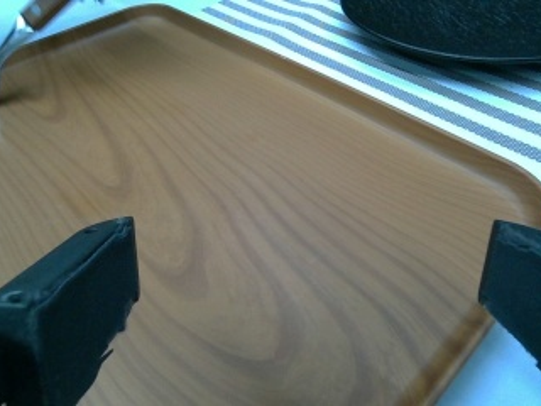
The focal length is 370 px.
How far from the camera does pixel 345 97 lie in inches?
9.11

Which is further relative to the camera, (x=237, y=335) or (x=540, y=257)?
(x=237, y=335)

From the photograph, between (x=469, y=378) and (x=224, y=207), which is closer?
(x=469, y=378)

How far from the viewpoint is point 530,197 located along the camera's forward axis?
0.169m

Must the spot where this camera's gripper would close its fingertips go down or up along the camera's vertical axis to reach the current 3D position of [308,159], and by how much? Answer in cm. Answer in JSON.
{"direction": "up", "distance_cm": 3.0}

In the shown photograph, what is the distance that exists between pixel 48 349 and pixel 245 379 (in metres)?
0.089

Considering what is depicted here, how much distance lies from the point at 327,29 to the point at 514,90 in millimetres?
156

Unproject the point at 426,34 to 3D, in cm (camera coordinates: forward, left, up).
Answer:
(28.1, -12.0, 13.0)

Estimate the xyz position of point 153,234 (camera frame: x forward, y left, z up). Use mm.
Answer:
(178, 57, -15)

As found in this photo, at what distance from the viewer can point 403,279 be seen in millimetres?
151

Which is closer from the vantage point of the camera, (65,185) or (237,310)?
(237,310)

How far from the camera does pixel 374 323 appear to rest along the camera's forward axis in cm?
14.0

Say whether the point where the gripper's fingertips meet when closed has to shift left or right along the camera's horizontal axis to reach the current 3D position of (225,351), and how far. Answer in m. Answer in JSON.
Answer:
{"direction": "left", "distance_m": 0.026}

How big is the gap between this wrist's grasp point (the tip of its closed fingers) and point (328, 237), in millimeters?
59

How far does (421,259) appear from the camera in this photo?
0.157m

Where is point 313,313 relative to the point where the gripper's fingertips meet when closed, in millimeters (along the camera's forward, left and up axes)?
(33, -8, -37)

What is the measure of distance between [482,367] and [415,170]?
0.098 meters

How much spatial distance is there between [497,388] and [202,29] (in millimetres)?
316

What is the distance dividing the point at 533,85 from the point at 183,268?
25.0 centimetres

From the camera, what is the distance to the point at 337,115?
0.746ft

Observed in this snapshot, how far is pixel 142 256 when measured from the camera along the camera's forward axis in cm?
17.0

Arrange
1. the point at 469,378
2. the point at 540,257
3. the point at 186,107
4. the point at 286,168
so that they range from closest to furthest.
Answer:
the point at 540,257
the point at 469,378
the point at 286,168
the point at 186,107

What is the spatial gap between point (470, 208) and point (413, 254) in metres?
0.040

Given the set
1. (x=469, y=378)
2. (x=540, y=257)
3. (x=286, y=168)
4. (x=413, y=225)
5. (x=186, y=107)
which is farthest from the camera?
(x=186, y=107)

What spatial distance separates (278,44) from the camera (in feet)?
1.000

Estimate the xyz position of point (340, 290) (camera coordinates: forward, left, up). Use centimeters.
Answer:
(15.1, -2.9, -3.6)

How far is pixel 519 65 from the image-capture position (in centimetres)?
25.8
